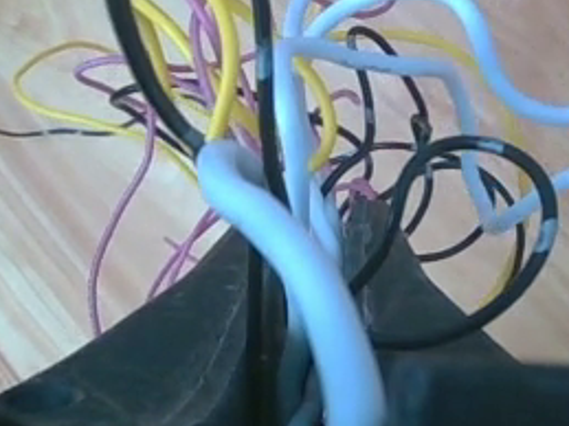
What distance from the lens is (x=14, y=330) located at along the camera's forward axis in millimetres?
359

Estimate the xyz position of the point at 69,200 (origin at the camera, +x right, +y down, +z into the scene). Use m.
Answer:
(-0.077, -0.005, 0.347)

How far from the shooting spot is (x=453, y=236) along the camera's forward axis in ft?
0.94

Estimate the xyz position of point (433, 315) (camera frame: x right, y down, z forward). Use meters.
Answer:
(0.015, 0.010, 0.097)

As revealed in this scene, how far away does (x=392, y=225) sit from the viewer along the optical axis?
127 millimetres

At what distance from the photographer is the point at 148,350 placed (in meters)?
0.09

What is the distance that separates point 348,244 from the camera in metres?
0.12

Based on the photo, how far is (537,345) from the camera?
10.94 inches

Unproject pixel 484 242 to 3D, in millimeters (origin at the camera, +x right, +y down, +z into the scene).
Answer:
(60, 8, 282)

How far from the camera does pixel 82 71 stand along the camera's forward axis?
1.122 feet

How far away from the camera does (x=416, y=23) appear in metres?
0.29

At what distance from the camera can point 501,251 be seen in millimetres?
280
